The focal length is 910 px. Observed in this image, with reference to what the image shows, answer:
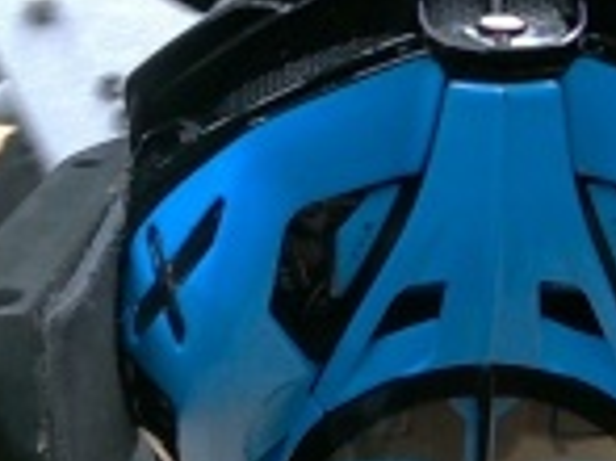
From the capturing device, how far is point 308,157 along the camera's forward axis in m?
0.071

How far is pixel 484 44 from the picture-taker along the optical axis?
0.217ft

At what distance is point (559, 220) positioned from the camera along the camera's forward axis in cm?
7.0

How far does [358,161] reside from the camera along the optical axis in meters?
0.071

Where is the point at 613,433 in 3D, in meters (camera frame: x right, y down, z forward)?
(0.026, 0.017, 0.076)

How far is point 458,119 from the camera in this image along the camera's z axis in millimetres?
67

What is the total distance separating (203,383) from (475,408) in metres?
0.023

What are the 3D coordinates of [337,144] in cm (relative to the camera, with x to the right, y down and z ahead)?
(0.2, -0.7, 7.1)

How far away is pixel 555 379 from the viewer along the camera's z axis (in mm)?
75

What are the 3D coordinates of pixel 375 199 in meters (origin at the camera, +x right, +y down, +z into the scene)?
(0.005, -0.003, 0.071)

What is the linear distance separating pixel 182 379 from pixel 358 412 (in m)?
0.015

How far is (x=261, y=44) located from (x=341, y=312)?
2.3 centimetres

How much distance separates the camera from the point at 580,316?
7.3cm

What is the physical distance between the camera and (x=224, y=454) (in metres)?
0.082

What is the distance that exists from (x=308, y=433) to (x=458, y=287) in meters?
0.019

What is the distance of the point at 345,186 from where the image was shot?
72mm

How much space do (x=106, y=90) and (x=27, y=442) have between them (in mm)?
105
